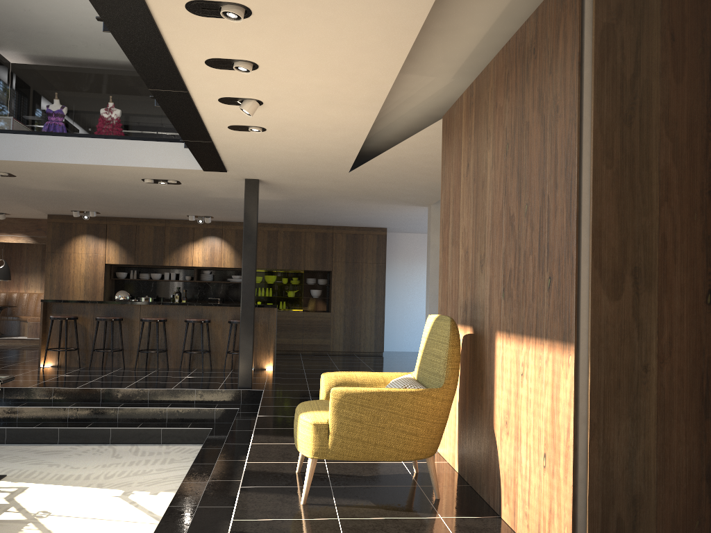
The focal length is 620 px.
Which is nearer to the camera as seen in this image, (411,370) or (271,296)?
(411,370)

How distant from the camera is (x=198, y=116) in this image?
5.18m

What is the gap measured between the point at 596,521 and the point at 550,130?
175 cm

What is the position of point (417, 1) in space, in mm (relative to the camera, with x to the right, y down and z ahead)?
(312, -1375, 3089)

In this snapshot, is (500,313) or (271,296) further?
(271,296)

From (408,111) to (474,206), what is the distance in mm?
2218

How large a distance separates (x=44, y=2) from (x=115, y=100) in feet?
16.1

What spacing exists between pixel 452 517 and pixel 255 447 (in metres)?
1.93

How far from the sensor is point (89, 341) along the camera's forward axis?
9.59m

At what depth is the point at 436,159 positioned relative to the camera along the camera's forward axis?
660cm

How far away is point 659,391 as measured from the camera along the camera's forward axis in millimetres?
2629

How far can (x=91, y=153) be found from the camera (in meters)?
7.34

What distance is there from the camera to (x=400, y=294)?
45.9 feet

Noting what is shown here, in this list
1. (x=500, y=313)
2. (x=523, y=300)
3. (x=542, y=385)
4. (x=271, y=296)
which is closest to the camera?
(x=542, y=385)

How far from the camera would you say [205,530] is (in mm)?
3577

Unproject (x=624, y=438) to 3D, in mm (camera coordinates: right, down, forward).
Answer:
(1138, 691, 2605)

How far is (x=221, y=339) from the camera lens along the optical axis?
9.81m

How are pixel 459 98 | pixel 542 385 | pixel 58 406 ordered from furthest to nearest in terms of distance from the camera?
pixel 58 406 → pixel 459 98 → pixel 542 385

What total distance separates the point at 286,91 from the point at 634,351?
305 centimetres

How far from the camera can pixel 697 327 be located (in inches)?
105

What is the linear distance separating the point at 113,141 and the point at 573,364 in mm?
6417

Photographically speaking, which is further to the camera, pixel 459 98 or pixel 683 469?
pixel 459 98

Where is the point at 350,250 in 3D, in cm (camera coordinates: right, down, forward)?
(-11, -51, 1300)
